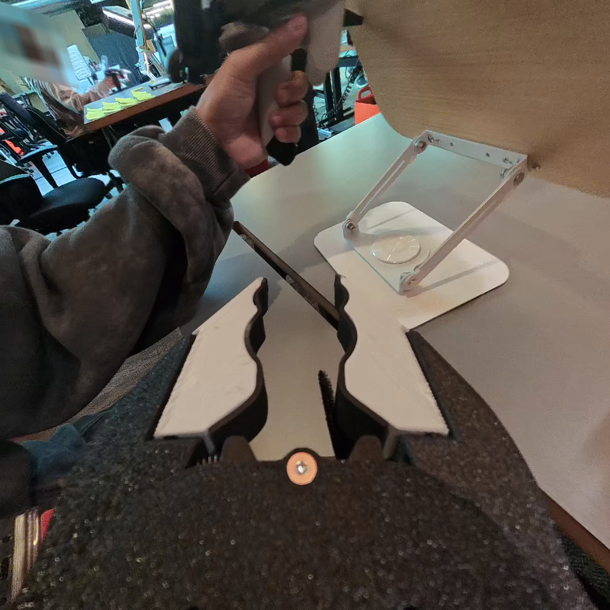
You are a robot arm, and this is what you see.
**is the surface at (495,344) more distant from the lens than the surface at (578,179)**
Yes

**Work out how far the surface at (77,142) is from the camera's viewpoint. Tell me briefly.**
Maybe 2.003 m.

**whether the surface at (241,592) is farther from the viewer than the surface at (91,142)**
No

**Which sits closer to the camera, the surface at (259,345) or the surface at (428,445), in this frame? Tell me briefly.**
The surface at (428,445) is closer to the camera.

